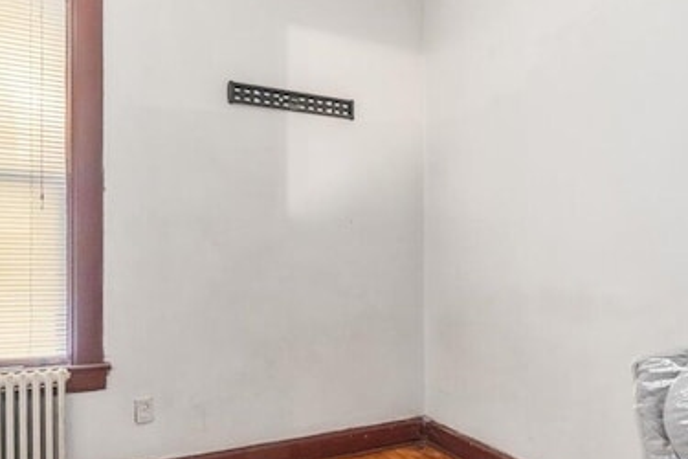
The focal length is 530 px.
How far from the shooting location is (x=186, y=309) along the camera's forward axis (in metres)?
2.52

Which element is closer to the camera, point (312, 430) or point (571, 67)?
point (571, 67)

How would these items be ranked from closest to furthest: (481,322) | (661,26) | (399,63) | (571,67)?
(661,26) → (571,67) → (481,322) → (399,63)

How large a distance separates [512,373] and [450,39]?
1.80 metres

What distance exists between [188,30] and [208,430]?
6.19 feet

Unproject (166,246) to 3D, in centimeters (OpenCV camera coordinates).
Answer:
(-81, 9, 249)

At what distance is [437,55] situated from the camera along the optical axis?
3057 mm

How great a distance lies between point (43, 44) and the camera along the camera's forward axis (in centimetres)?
237

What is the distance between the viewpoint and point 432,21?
10.2 feet

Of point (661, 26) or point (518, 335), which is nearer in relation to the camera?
point (661, 26)

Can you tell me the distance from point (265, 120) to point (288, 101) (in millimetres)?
161

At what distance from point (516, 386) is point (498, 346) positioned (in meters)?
0.21

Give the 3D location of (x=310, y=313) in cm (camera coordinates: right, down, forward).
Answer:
(-17, 44, 279)

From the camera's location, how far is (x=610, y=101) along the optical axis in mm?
2010

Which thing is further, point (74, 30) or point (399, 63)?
point (399, 63)

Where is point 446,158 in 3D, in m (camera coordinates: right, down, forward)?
(0.57, -0.38, 2.95)

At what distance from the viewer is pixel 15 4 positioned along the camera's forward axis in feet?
7.65

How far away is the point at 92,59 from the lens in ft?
7.89

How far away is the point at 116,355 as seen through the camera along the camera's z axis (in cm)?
238

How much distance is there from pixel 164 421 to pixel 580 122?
222cm

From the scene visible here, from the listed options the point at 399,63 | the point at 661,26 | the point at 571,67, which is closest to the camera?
the point at 661,26

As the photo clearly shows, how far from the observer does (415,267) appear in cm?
308

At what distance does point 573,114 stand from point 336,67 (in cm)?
130
